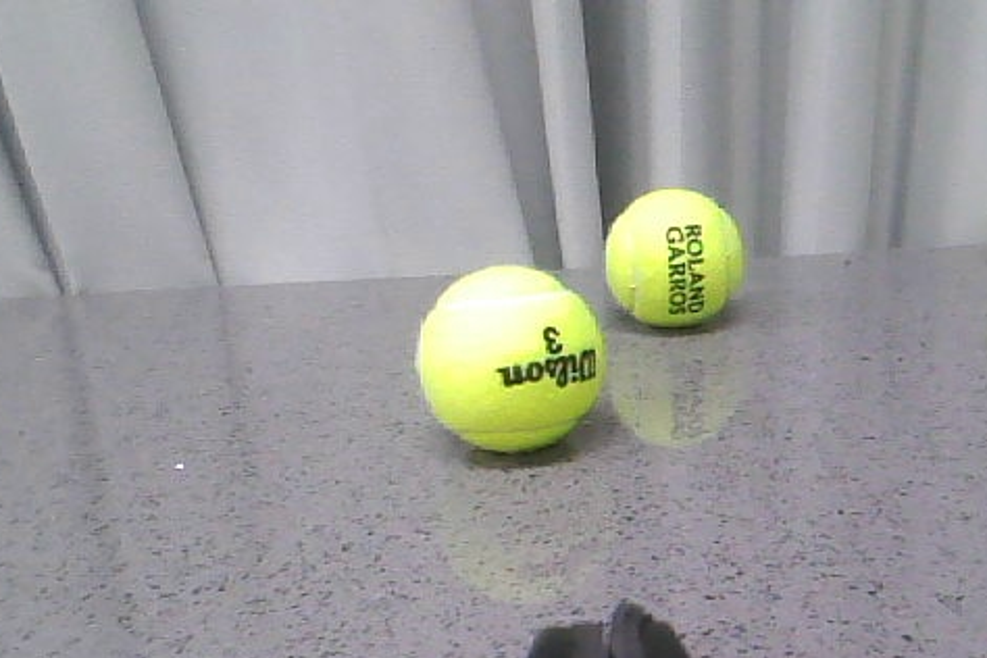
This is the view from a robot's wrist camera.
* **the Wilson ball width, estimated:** 0.067 m.
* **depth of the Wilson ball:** 0.346 m.
